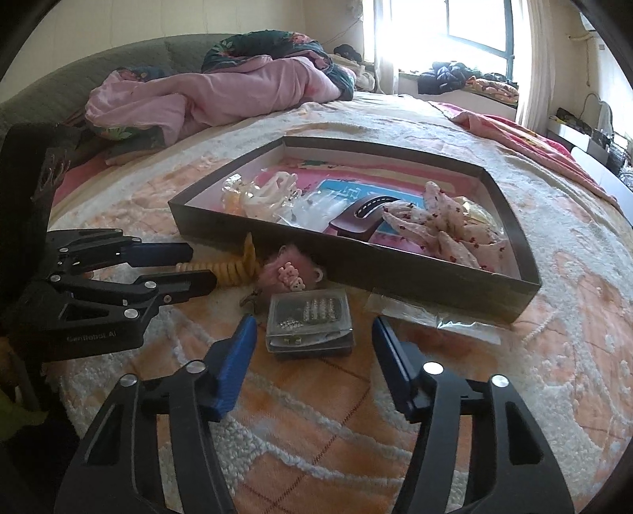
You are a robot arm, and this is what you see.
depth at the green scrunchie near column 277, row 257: No green scrunchie in view.
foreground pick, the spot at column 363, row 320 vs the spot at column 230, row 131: The spot at column 363, row 320.
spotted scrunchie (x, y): column 447, row 225
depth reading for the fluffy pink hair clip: 0.134 m.
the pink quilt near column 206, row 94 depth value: 0.562 m.
